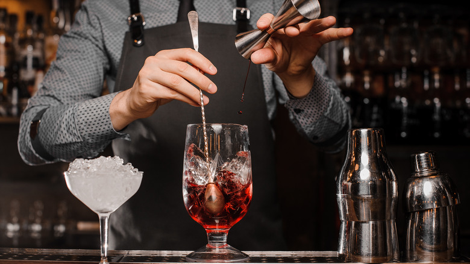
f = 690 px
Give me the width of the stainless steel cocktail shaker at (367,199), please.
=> Looks like 3.3in.
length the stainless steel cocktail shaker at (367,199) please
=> Maybe 7.4in.
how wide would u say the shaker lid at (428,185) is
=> Somewhere near 3.2in.
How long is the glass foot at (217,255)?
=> I'd put the glass foot at (217,255) at 3.4in.
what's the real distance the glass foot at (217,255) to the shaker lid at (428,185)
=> The distance is about 12.4in.
